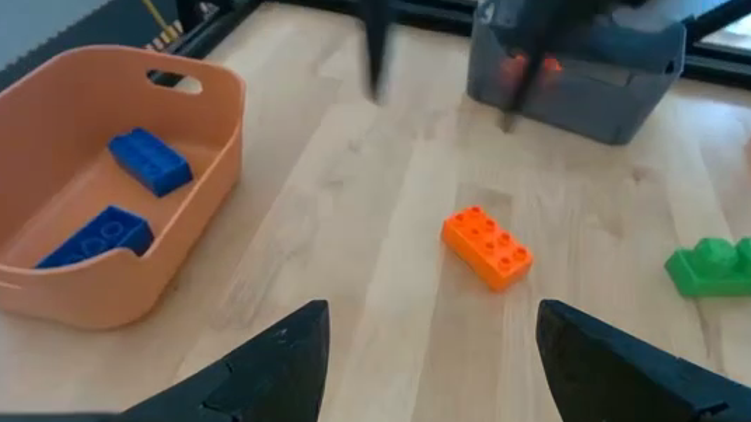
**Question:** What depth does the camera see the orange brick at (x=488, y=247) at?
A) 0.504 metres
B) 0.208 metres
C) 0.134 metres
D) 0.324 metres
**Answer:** D

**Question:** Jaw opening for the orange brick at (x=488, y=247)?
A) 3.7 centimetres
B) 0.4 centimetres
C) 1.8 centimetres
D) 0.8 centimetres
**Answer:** A

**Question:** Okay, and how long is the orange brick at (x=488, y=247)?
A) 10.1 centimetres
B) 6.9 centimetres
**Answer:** B

